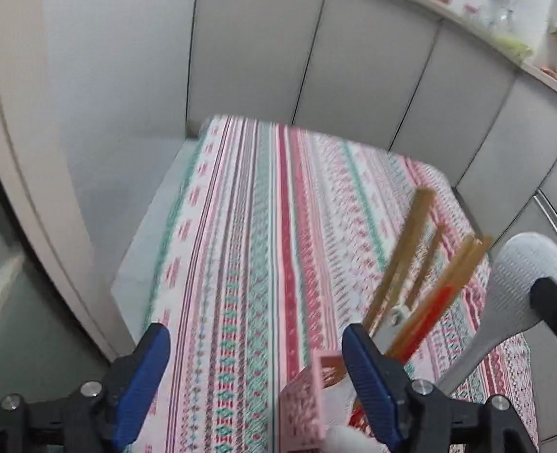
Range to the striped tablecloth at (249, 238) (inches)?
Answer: 15.4 in
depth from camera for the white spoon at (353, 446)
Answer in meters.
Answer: 0.122 m
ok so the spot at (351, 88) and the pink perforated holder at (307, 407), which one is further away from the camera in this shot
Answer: the spot at (351, 88)
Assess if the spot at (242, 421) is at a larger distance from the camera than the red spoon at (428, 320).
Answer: yes
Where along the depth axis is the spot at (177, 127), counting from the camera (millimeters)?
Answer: 930 mm
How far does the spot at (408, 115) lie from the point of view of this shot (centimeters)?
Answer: 102.3 cm
